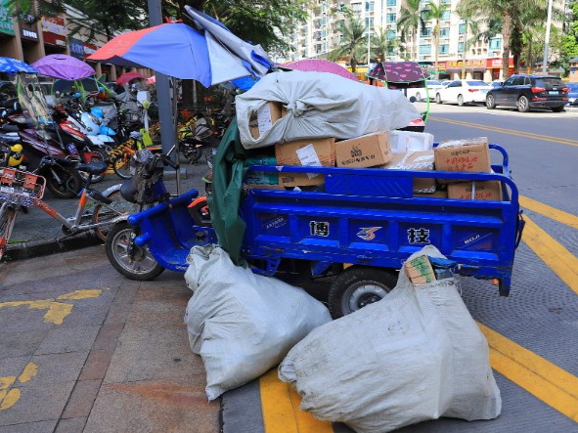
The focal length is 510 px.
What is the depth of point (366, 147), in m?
3.502
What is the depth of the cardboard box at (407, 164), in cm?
355.3
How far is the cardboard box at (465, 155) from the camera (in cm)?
334.6
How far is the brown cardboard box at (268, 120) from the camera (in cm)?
356.2
